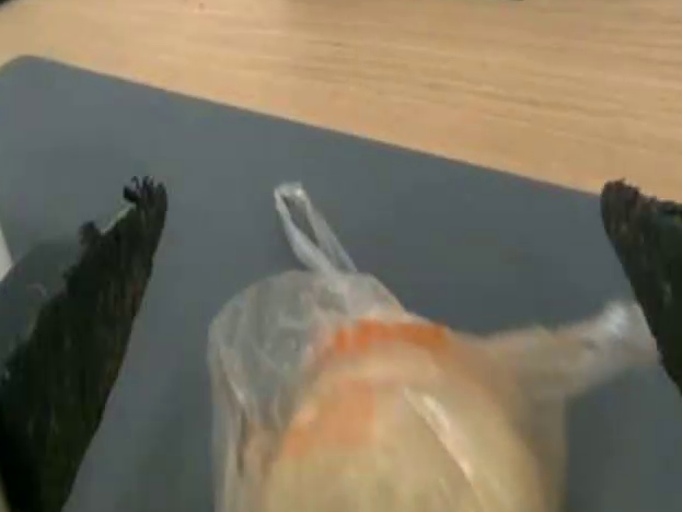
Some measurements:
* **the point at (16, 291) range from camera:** 86 millimetres
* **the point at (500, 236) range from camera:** 215 millimetres
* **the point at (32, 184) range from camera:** 292 millimetres
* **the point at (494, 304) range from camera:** 197 millimetres
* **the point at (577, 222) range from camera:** 212 millimetres
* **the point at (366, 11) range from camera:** 346 millimetres
